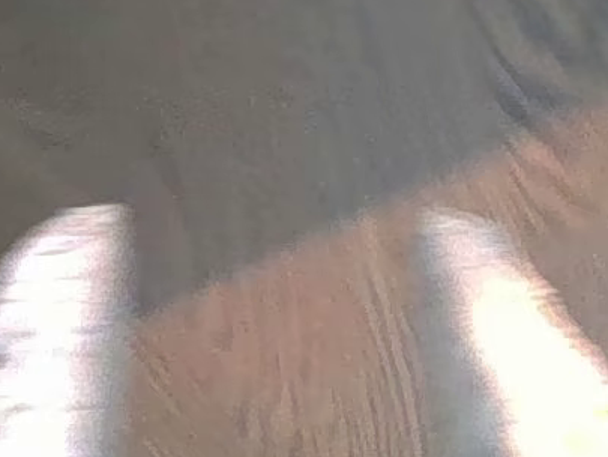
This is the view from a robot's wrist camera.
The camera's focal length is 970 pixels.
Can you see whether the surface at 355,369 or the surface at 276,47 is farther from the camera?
the surface at 355,369

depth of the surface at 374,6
63.5 centimetres

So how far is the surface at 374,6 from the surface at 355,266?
17.5 centimetres

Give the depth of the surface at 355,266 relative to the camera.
68.7 centimetres

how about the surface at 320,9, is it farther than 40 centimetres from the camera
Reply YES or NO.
YES

